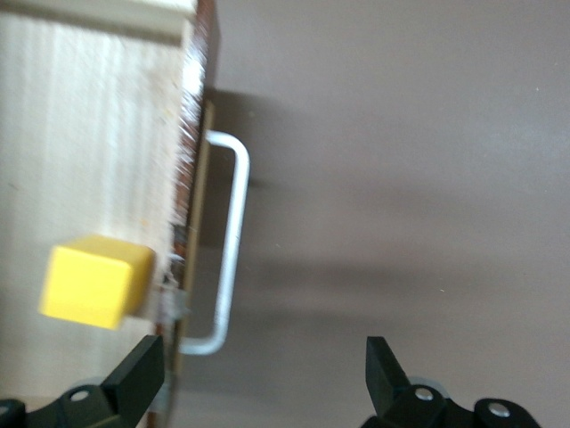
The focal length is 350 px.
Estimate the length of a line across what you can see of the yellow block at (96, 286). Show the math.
True size ≈ 6.5 cm
Edge pixels: (88, 323), (107, 237)
Size in pixels = √((107 - 88)² + (323 - 237)²) = 88 px
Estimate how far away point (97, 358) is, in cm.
28.8
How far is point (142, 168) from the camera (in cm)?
27.1
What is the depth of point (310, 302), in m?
0.418
